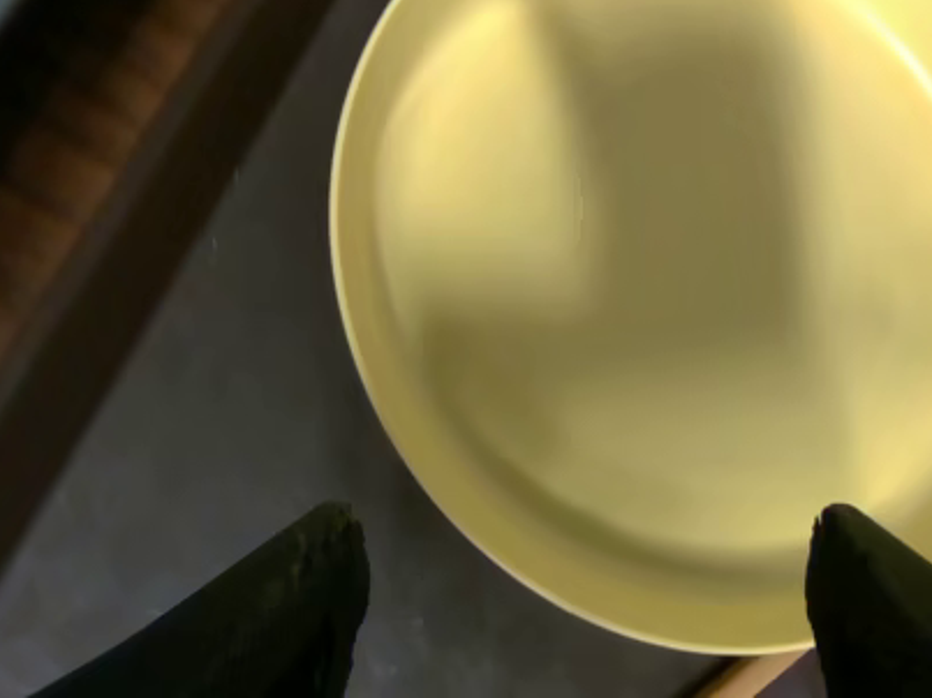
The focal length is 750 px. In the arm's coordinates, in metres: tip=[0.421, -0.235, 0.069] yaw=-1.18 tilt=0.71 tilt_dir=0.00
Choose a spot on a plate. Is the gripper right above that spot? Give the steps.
Plate: at (701, 227)
Spot straight below the gripper: (479, 502)
Gap right in the picture ≈ 0.056 m
Gap up in the picture ≈ 0.065 m
Picture right, in the arm's axes = (cos(yaw), sin(yaw)) = (cos(-1.18), sin(-1.18)) = (0.381, -0.925)
Picture up, in the arm's axes = (-sin(yaw), cos(yaw)) = (0.925, 0.381)
Move = gap right * picture right + gap up * picture up = 0.056 * (0.381, -0.925) + 0.065 * (0.925, 0.381) = (0.081, -0.027) m
Target = tip + move = (0.421, -0.235) + (0.081, -0.027) = (0.502, -0.262) m
Length of the move = sqrt(0.081^2 + (-0.027)^2) = 0.085 m
Lined up (within 0.02 m)? 0.085 >= 0.02, so no
